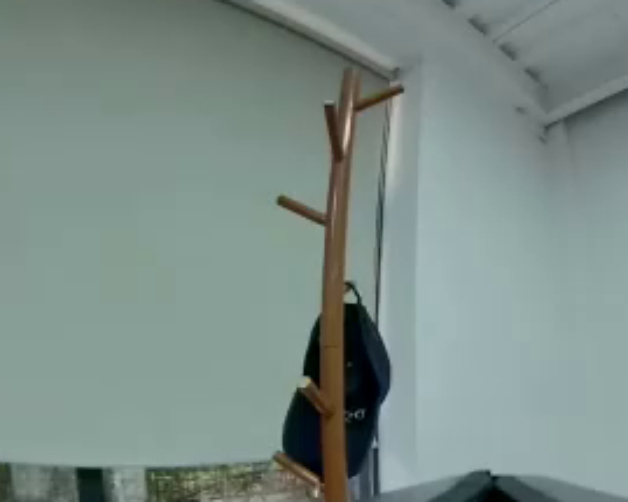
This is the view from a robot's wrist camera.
<question>What's the camera depth reading for point [405, 43]? Answer in a sentence.</question>
<answer>The depth is 5.0 feet.</answer>
<question>Which object lies further away from the lens, point [601, 71] or point [309, 218]? Tell me briefly.</question>
<answer>point [601, 71]</answer>
<question>Check whether the distance from the camera to point [610, 169] is below 9 feet.</question>
<answer>Yes.</answer>
<question>Kindly provide the distance between point [405, 43] and point [601, 71]. Answer in a sentence.</question>
<answer>It comes to 3.6 feet.</answer>
